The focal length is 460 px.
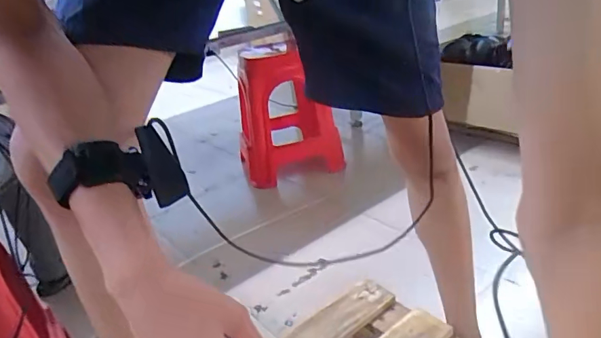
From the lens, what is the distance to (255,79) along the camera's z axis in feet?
5.156

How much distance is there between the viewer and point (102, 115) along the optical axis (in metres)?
0.410

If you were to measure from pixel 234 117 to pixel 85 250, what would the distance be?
6.011ft

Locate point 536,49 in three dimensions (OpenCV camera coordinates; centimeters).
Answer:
(13.0, -6.6, 25.5)

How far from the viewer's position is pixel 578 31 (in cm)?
22.8

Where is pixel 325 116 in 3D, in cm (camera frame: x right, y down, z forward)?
(9.0, -19.0, 167.1)

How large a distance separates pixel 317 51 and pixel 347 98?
7.8 centimetres

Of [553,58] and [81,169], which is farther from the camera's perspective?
[81,169]

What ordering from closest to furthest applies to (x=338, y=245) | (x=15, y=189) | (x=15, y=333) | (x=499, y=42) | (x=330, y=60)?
(x=330, y=60) < (x=15, y=333) < (x=15, y=189) < (x=338, y=245) < (x=499, y=42)

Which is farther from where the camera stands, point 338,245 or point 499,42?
point 499,42

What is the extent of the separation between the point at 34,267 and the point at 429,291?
3.322ft

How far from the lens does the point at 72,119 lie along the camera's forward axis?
1.230 ft

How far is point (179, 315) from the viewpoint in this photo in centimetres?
34.0

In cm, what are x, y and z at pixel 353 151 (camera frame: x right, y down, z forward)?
(24.0, -8.2, 211.3)

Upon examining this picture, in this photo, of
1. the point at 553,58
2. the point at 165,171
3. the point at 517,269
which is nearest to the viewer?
the point at 553,58

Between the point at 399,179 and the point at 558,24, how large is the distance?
1880 millimetres

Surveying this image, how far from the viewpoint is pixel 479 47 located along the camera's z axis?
68.43 inches

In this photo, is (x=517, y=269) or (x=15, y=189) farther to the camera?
(x=517, y=269)

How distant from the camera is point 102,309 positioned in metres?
0.502

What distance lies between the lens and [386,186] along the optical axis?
2.107m

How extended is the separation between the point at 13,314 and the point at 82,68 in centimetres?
56.9

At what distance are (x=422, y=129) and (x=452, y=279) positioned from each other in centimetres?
29.7

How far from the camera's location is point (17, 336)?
768 mm
